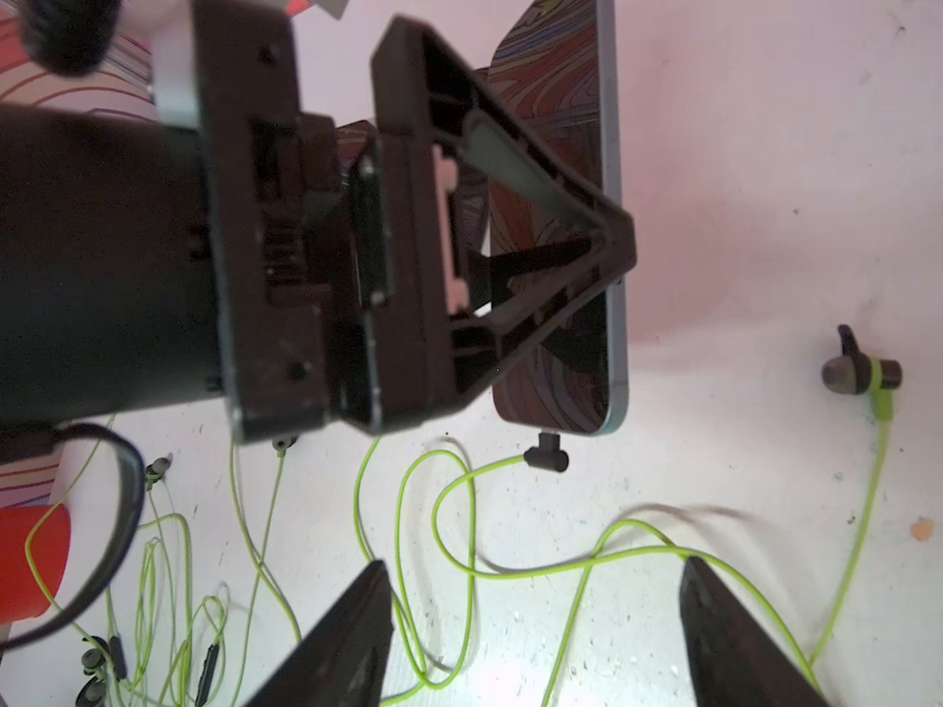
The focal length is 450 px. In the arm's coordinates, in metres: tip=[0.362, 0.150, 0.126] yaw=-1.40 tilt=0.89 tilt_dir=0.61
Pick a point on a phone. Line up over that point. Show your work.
Phone: at (553, 69)
Going straight down, the gripper lands at: (663, 536)
Offset right in the picture: about -0.004 m
Offset up in the picture: about 0.151 m
Picture right, in the arm's axes = (cos(yaw), sin(yaw)) = (cos(-1.40), sin(-1.40)) = (0.170, -0.985)
Picture up, in the arm's axes = (-sin(yaw), cos(yaw)) = (0.985, 0.170)
Move = offset right * picture right + offset up * picture up = -0.004 * (0.170, -0.985) + 0.151 * (0.985, 0.170) = (0.148, 0.030) m
Goal = tip + move = (0.362, 0.150) + (0.148, 0.030) = (0.510, 0.180) m
Length of the move = sqrt(0.148^2 + 0.030^2) = 0.151 m
Already lined up (within 0.02 m)? 0.151 >= 0.02, so no
